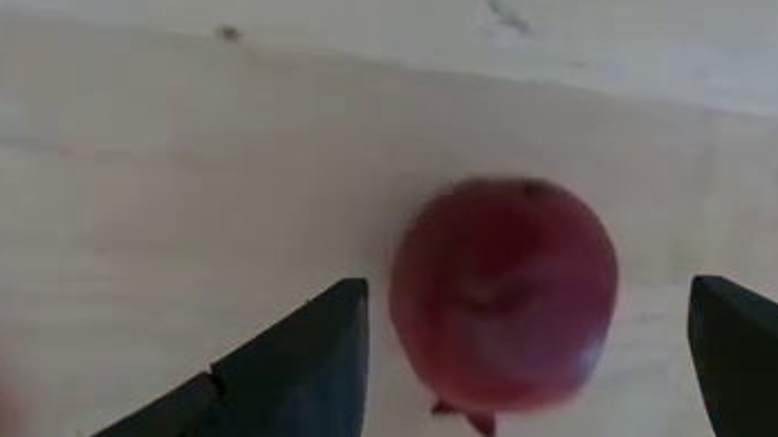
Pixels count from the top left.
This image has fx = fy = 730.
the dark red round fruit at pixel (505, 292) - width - 0.045 m.
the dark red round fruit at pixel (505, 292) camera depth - 0.133 m.
